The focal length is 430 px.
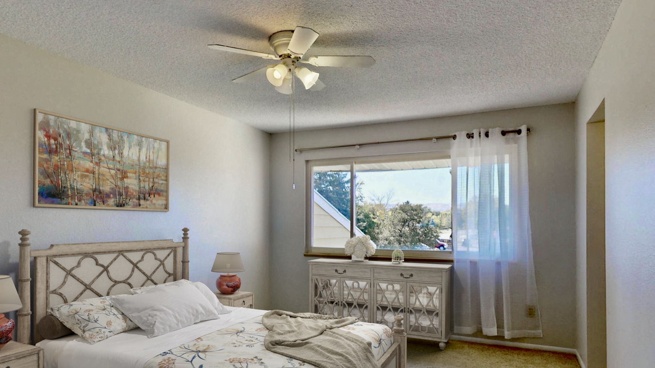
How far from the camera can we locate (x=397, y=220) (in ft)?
18.1

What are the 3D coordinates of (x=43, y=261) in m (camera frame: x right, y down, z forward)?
(-2.01, 0.54, 2.90)

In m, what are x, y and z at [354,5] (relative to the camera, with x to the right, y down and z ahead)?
(0.15, -1.02, 2.58)

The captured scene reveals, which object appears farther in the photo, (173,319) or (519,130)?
(519,130)

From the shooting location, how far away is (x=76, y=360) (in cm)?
255

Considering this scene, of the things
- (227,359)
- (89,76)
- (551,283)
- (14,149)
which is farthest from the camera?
(551,283)

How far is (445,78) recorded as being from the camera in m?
3.92

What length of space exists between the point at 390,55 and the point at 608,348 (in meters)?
2.50

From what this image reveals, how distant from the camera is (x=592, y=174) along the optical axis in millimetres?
3852

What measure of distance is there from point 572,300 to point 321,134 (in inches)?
137

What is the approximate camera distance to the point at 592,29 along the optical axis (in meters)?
3.01

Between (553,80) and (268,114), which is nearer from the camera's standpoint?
(553,80)

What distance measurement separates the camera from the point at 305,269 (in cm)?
583

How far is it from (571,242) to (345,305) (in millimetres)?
2491

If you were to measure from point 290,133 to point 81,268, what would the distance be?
3469 mm

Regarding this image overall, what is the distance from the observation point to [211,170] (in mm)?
4867

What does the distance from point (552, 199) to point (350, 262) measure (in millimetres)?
2278

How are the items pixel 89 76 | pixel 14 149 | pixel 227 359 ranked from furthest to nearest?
pixel 89 76, pixel 14 149, pixel 227 359

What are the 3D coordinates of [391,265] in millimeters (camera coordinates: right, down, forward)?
(698, 931, 4890)

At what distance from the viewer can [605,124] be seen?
3118 millimetres

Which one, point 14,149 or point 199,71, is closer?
point 14,149

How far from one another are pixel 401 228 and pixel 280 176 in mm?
1813

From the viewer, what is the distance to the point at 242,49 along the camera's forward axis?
265cm
